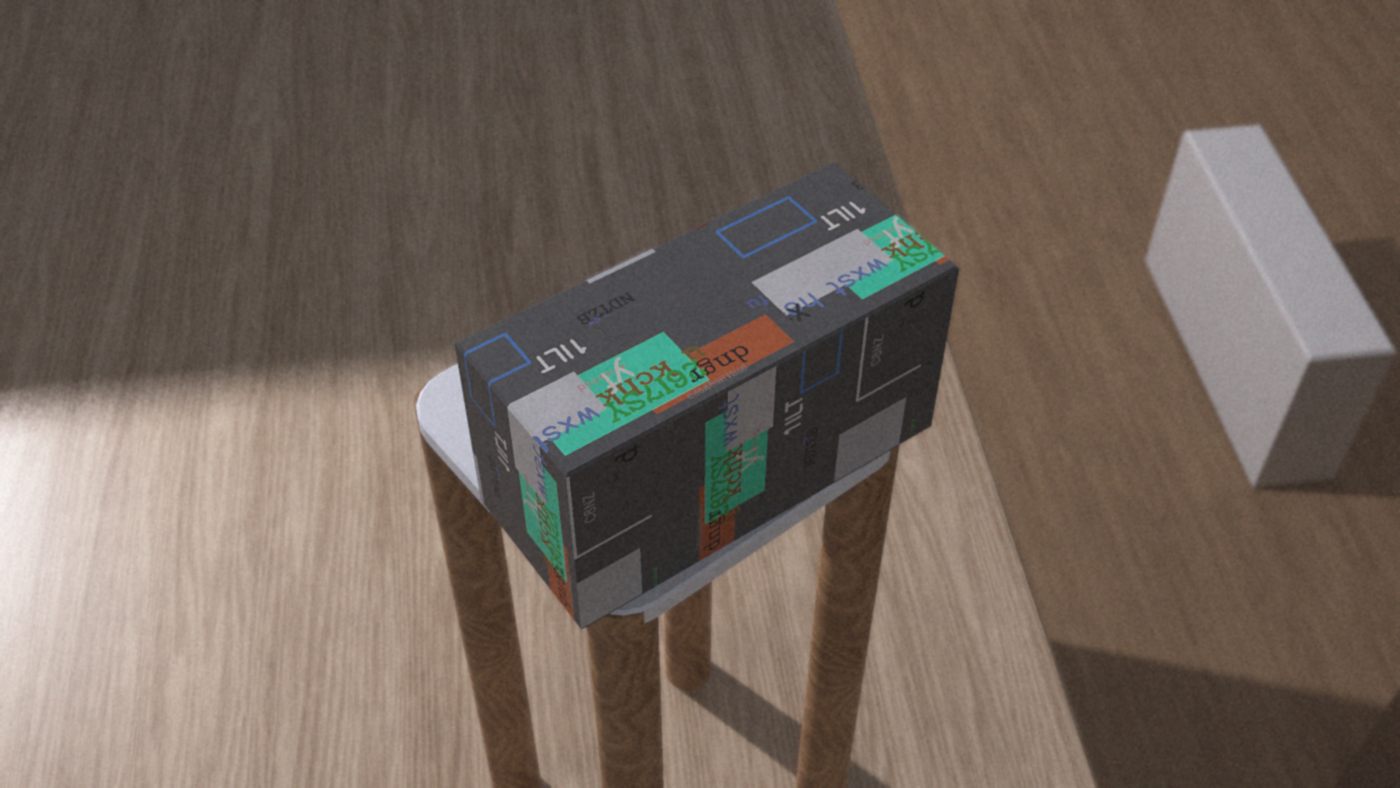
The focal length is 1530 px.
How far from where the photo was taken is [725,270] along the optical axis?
414mm

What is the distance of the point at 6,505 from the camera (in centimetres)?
76.5

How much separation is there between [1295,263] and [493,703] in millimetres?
1473

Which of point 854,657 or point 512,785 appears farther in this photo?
point 512,785

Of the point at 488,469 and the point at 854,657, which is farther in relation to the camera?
the point at 854,657

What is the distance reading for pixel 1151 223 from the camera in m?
2.20

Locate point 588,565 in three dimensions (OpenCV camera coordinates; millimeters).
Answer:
(-29, 45, 398)

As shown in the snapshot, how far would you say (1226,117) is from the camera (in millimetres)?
2365

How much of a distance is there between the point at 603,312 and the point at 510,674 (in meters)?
0.22

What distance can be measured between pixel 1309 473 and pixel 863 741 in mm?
1370

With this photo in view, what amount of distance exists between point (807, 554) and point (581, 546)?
368mm

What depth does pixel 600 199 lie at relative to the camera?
92.0cm

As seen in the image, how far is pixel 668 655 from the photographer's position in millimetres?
683

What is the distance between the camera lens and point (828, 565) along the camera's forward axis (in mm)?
511

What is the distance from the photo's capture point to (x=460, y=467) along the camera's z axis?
45.6 centimetres

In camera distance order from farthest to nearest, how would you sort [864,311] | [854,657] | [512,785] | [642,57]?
[642,57] > [512,785] > [854,657] > [864,311]

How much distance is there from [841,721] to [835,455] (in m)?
0.18

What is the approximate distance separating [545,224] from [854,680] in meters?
0.43

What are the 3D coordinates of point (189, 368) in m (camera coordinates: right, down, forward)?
(-0.276, -0.014, 0.827)

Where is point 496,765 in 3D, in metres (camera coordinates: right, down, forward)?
(-0.084, 0.153, 0.629)

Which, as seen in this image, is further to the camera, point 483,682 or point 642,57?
point 642,57

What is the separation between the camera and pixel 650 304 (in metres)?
0.41

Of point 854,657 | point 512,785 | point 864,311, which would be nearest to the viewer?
point 864,311
